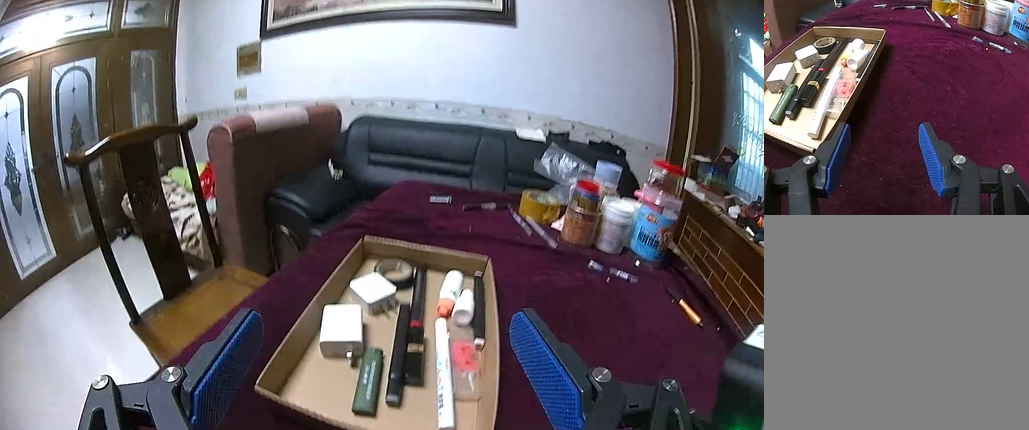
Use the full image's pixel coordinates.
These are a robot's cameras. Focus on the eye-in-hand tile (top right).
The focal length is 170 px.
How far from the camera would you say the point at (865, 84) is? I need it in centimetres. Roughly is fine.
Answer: Depth: 29 cm.
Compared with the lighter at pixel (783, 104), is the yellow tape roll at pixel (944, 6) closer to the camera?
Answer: No.
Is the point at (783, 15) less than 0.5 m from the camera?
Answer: No.
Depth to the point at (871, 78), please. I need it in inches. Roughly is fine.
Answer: About 12 in from the camera.
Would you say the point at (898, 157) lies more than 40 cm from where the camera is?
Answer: No.
